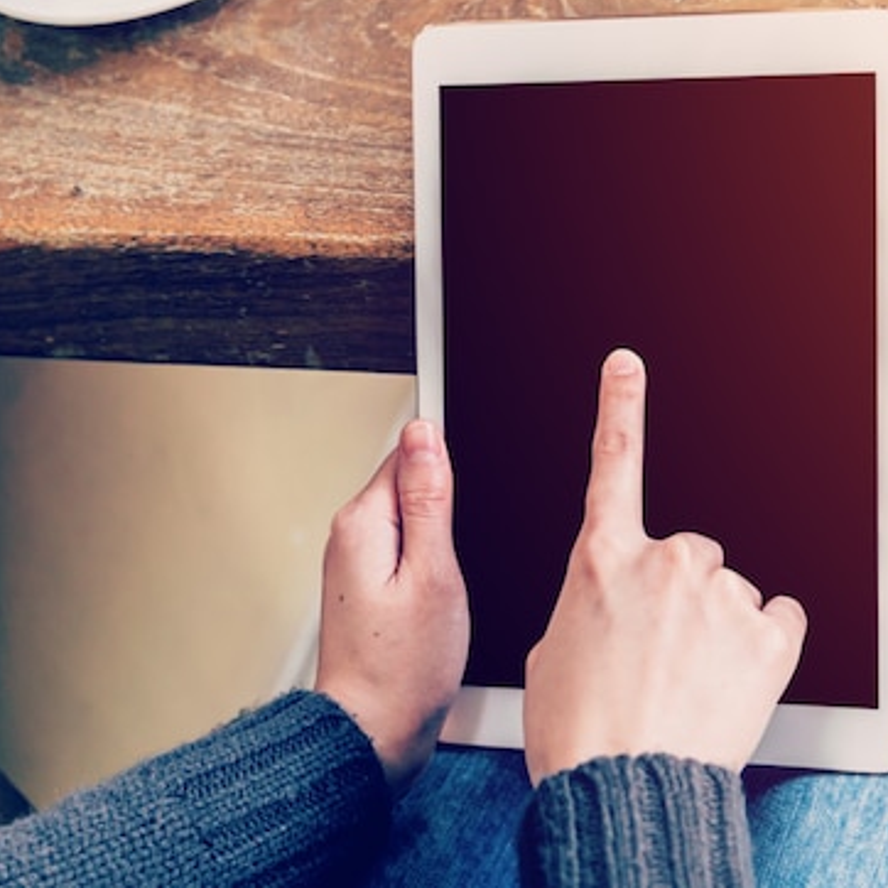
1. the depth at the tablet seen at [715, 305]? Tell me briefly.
The depth of the tablet seen at [715, 305] is 27.9 inches.
